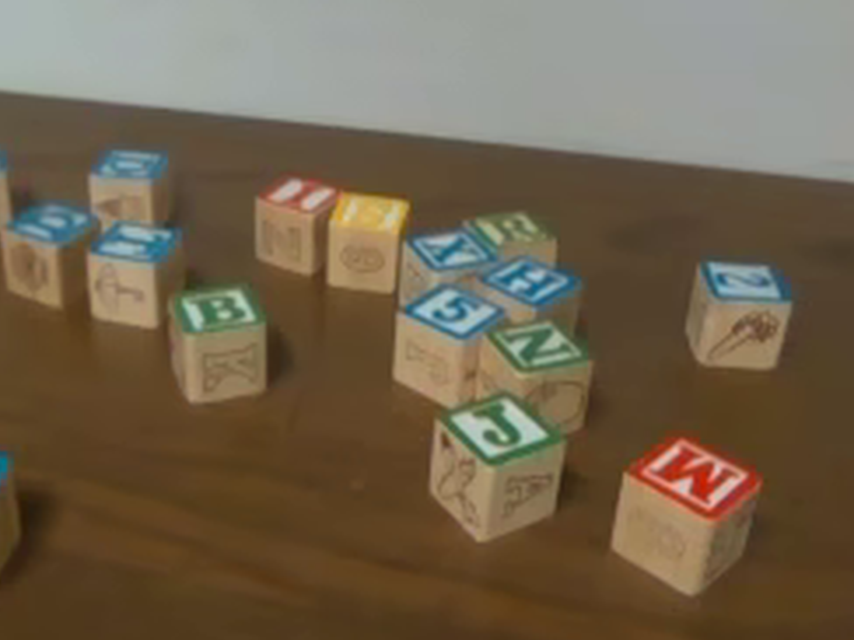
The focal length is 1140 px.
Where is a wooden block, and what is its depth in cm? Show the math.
Pixel: (684, 487)
Endpoints: (655, 575), (713, 451)
Apparent size = sqrt((713 - 655)**2 + (575 - 451)**2) = 137 px
Physical size ~ 4.1 cm
Distance = focal length * physical size / apparent size = 1140 * 4.1 / 137 = 34.1 cm
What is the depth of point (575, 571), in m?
0.345
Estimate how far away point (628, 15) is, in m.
0.570
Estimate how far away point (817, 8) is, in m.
0.545
